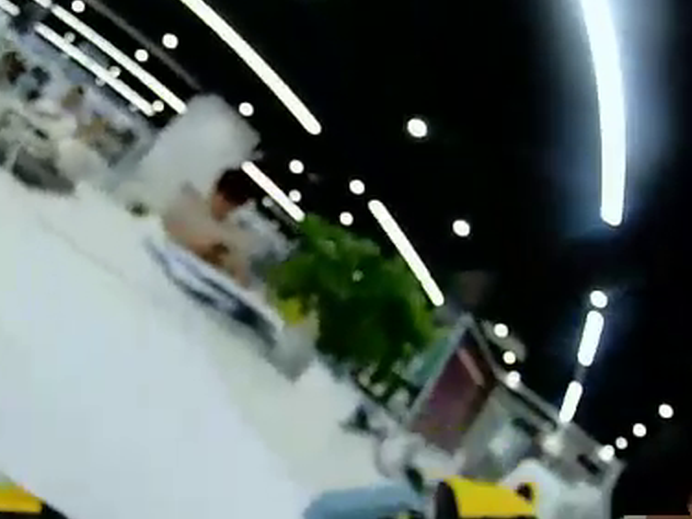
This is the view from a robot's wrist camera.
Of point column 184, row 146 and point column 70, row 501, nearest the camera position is point column 70, row 501.
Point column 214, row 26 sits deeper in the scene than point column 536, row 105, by 1.10 metres.
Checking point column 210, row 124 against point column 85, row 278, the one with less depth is point column 85, row 278.
